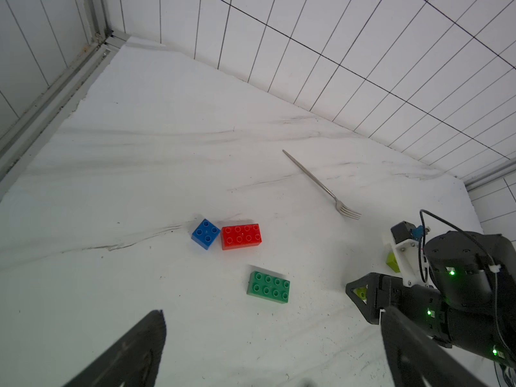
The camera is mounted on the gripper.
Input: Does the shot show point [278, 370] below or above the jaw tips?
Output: Below
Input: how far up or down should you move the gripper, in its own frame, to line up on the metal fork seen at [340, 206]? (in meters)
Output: Down 0.153 meters
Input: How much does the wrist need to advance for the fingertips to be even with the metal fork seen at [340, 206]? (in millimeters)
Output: 360 millimeters
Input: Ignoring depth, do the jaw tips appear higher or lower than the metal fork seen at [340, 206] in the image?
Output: Lower
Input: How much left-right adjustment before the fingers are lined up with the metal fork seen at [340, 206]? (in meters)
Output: Right 0.161 meters
